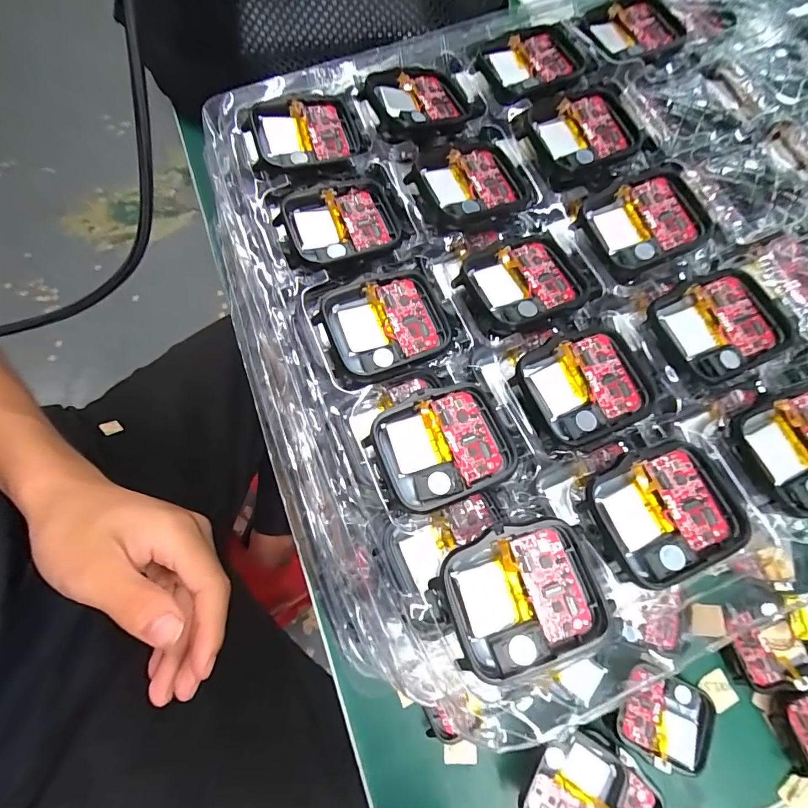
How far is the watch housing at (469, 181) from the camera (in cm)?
17.0
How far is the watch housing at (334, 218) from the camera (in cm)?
16.4
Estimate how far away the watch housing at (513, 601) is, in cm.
12.1
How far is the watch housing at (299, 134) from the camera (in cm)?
17.5
